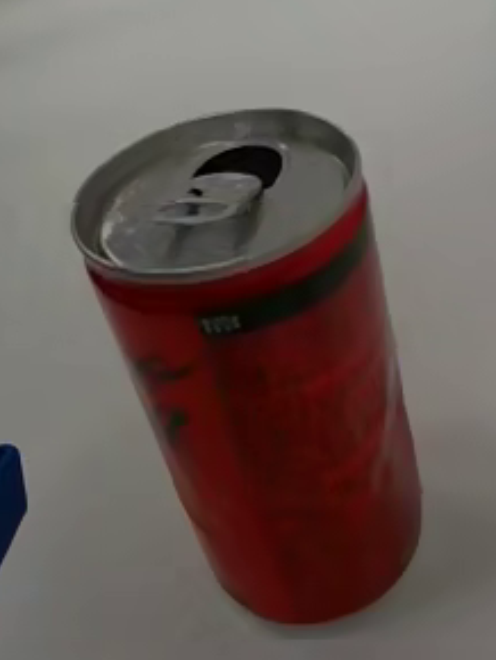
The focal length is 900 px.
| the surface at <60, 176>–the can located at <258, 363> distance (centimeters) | 26.9 |
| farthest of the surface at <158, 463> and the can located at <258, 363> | surface at <158, 463> |
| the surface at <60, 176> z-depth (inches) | 15.6 |
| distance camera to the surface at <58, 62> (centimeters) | 49.8 |
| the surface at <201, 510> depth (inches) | 7.4 |
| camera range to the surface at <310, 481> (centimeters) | 17.3 |
